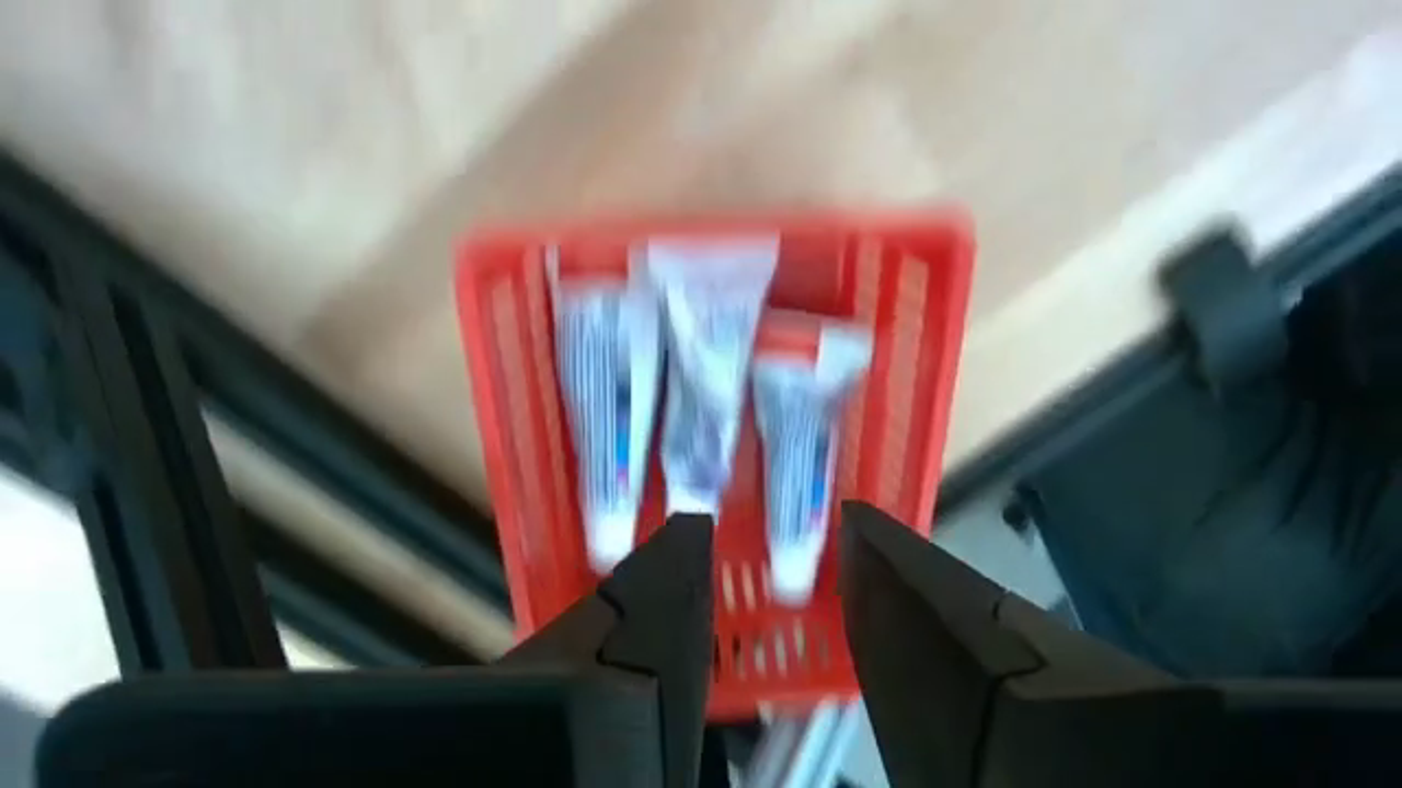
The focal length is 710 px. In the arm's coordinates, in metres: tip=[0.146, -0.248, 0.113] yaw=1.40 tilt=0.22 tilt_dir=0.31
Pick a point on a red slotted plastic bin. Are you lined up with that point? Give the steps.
Red slotted plastic bin: at (504, 416)
Going straight down, the gripper lands at: (715, 312)
Error right in the picture ≈ -0.055 m
Error up in the picture ≈ -0.024 m
Picture right, in the arm's axes = (cos(yaw), sin(yaw)) = (cos(1.40), sin(1.40)) = (0.170, 0.985)
Picture up, in the arm's axes = (-sin(yaw), cos(yaw)) = (-0.985, 0.170)
Move = error right · picture right + error up · picture up = -0.055 · (0.170, 0.985) + (-0.024) · (-0.985, 0.170) = (0.014, -0.058) m
Target = tip + move = (0.146, -0.248) + (0.014, -0.058) = (0.160, -0.306) m
Length of the move = √(0.014² + (-0.058)²) = 0.060 m
Lined up (within 0.02 m)? 0.060 ≥ 0.02, so no
